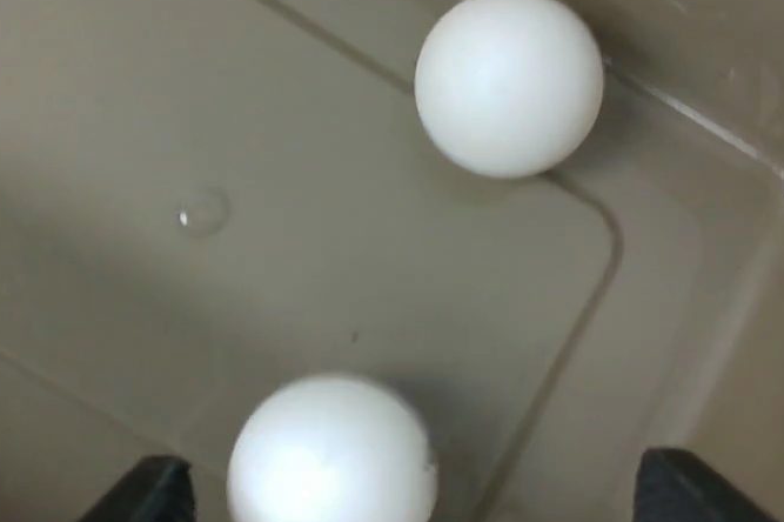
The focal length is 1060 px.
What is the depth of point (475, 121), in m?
0.222
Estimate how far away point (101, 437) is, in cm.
22.5
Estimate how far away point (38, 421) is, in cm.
22.3
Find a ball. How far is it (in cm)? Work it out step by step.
Pixel: (513, 64)
Edge pixels: (415, 83), (603, 83)
Size in pixels = 603 - 415 = 188 px
True size ≈ 3.9 cm
Distance = focal length · true size / size in pixels = 1060 · 3.9 / 188 = 22.0 cm
